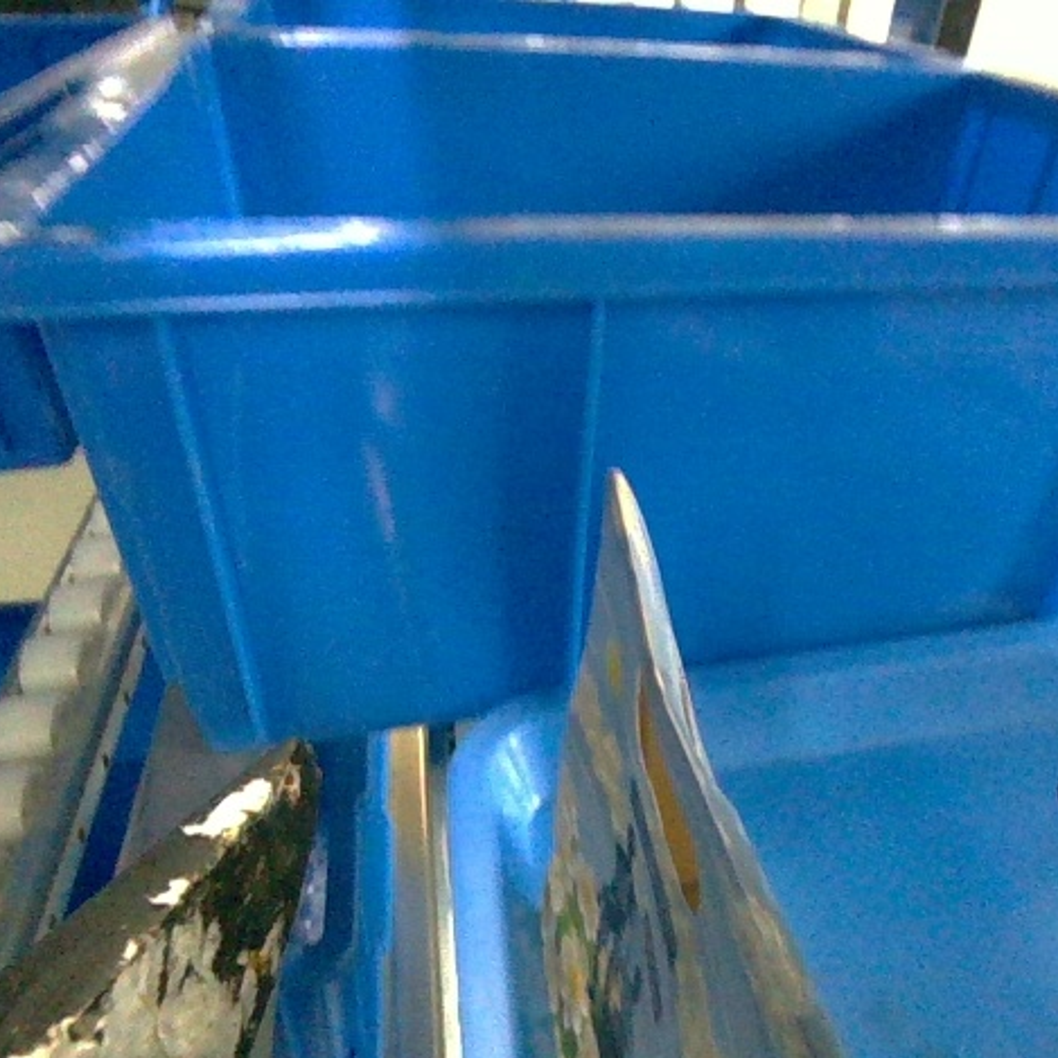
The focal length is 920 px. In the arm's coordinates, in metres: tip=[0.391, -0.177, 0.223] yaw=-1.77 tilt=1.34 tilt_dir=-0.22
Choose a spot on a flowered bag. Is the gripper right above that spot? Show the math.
Flowered bag: pixel (677, 980)
Going straight down, the gripper lands at: (667, 964)
Gap right in the image ≈ 0.002 m
Gap up in the image ≈ -0.001 m
Image right, in the arm's axes = (cos(yaw), sin(yaw)) = (cos(-1.77), sin(-1.77)) = (-0.198, -0.980)
Image up, in the arm's axes = (-sin(yaw), cos(yaw)) = (0.980, -0.198)
Move = gap right × image right + gap up × image up = 0.002 × (-0.198, -0.980) + (-0.001) × (0.980, -0.198) = (-0.001, -0.002) m
Goal = tip + move = (0.391, -0.177) + (-0.001, -0.002) = (0.390, -0.179) m
Distance to move = √((-0.001)² + (-0.002)²) = 0.002 m
Lined up (within 0.02 m)? 0.002 < 0.02, so yes
